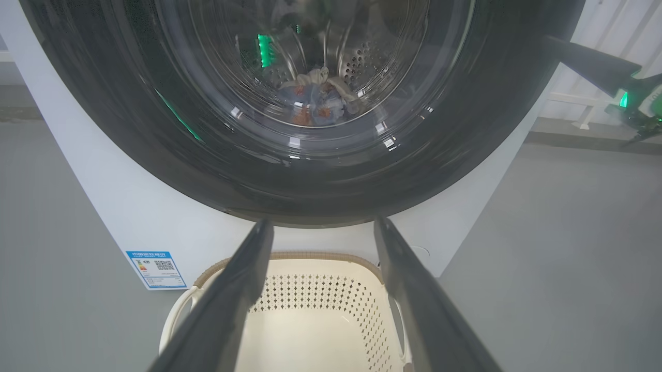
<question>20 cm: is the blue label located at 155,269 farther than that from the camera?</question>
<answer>yes</answer>
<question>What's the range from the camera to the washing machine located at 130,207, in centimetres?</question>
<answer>32.8 cm</answer>
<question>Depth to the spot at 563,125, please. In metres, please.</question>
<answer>1.352 m</answer>
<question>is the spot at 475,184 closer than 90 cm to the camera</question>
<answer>yes</answer>
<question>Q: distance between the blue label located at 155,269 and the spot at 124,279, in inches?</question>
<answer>5.2 in</answer>
